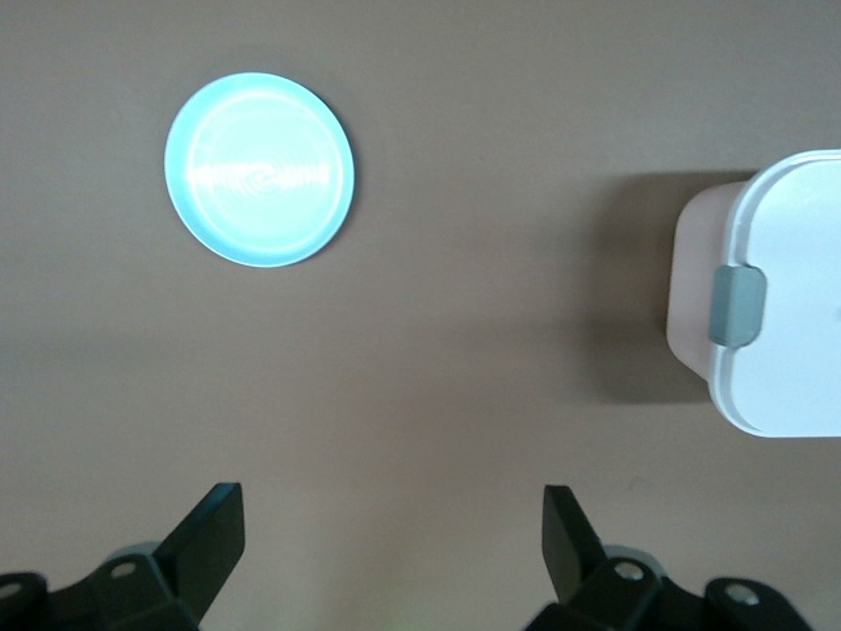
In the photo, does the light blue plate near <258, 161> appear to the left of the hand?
yep
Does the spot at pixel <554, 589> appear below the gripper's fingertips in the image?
yep
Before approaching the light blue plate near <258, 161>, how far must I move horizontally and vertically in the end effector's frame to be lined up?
left by 0.157 m, up by 0.192 m
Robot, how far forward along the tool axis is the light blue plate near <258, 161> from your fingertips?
0.362 m
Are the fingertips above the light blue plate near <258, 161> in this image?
nope
